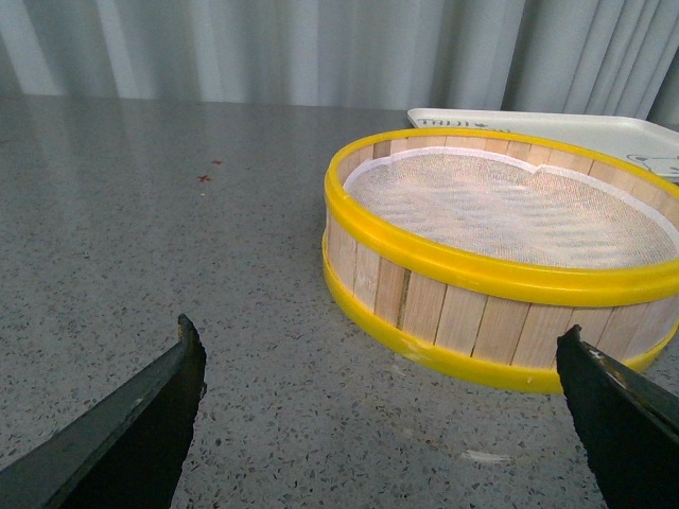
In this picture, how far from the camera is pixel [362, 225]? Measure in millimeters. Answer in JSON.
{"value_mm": 206}
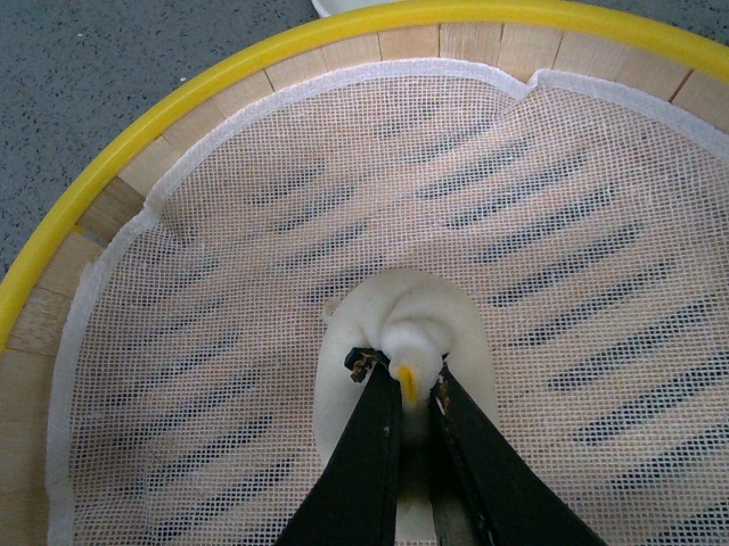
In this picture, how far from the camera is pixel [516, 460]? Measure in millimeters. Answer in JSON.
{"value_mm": 70}
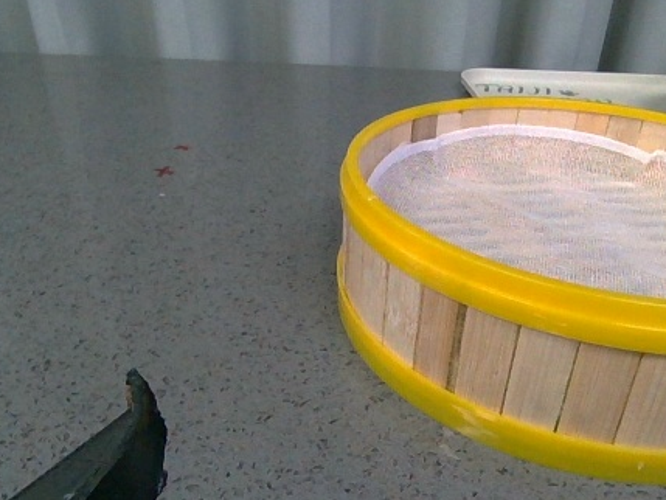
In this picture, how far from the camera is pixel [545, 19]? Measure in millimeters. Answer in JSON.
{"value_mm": 689}
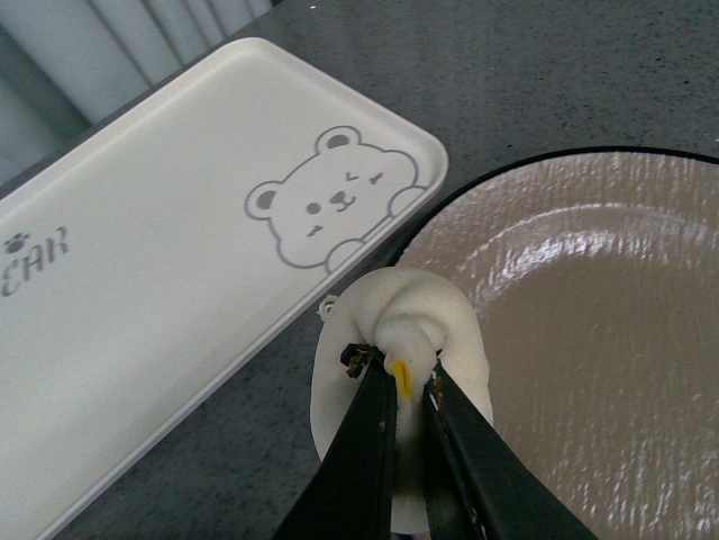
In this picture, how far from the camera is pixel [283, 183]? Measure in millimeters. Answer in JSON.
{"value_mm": 335}
